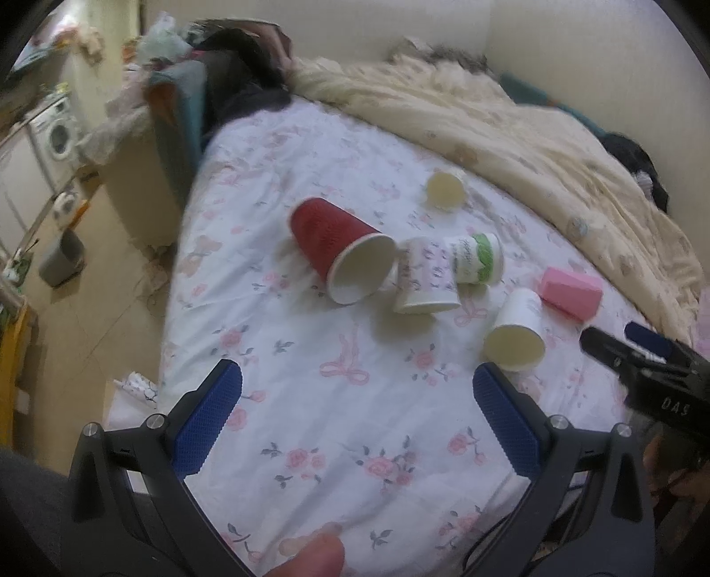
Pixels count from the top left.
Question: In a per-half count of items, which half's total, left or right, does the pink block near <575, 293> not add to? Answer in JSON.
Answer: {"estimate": "left"}

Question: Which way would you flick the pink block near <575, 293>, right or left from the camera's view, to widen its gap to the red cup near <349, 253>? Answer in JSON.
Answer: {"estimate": "right"}

